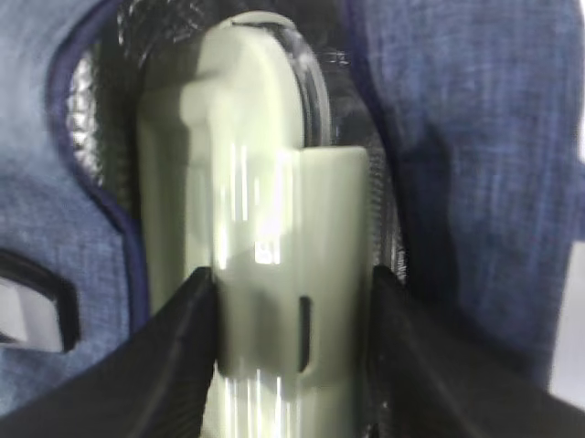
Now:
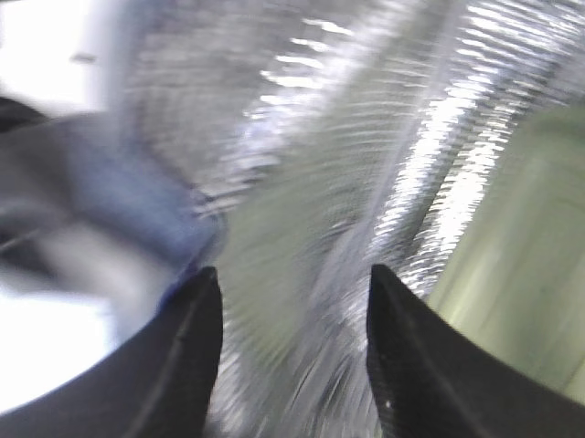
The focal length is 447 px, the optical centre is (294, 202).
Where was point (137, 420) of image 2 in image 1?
on the gripper
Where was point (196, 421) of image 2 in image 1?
on the gripper
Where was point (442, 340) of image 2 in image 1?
on the gripper
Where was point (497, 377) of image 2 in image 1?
on the gripper
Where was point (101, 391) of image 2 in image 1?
on the gripper
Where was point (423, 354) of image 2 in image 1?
on the gripper
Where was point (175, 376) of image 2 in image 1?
on the gripper
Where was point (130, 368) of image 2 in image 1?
on the gripper
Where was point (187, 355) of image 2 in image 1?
on the gripper
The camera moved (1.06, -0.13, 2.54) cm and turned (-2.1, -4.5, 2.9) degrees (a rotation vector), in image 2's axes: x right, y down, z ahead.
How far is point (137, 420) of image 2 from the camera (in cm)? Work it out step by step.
Same point in image 1: it moves with the camera, so can't triangulate
Estimated depth ≈ 5.9 cm
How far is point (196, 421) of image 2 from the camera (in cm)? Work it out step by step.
Same point in image 1: it moves with the camera, so can't triangulate
Estimated depth ≈ 9.5 cm
